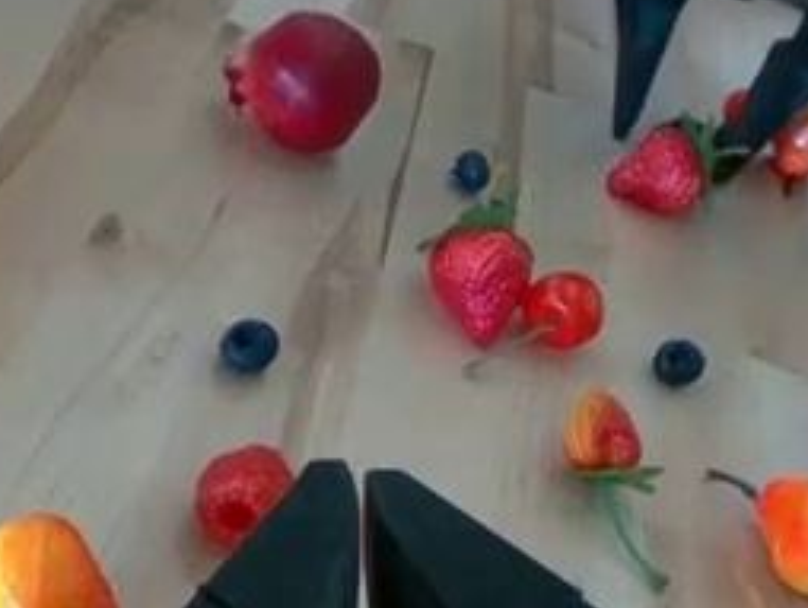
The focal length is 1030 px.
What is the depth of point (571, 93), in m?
0.470
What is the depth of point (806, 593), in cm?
29.5
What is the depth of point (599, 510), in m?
0.300
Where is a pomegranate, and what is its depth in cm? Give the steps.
Location: (303, 74)
Edge pixels: (255, 36), (362, 121)
Span in the image = √((362 − 255)² + (121 − 36)²) = 137 px
True span ≈ 4.9 cm
Depth = focal length × true span / span in the image = 1030 × 4.9 / 137 = 36.8 cm
